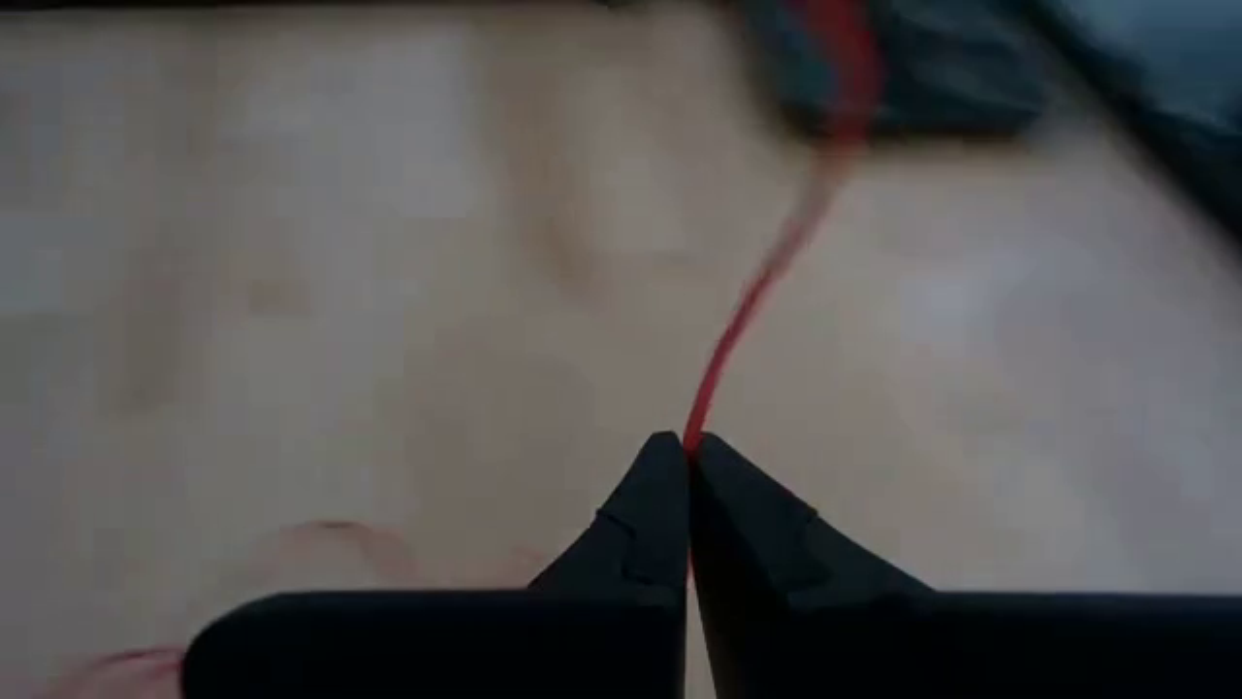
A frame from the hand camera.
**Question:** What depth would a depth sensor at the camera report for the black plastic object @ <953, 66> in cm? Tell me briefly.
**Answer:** Looking through the camera, the black plastic object @ <953, 66> is about 37.7 centimeters away.

